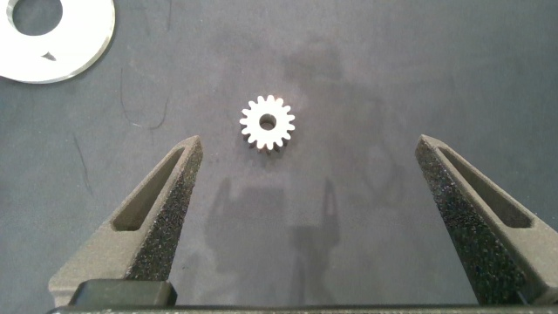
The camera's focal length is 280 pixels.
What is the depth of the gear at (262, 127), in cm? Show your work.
Physical span ≈ 4.8 cm
Edges: (251, 144), (282, 102)
Apparent span = √((282 - 251)² + (144 - 102)²) = 52 px
Distance = focal length × physical span / apparent span = 280 × 4.8 / 52 = 25.8 cm
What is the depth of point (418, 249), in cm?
28.7
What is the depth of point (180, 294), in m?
0.26
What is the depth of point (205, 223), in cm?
27.2
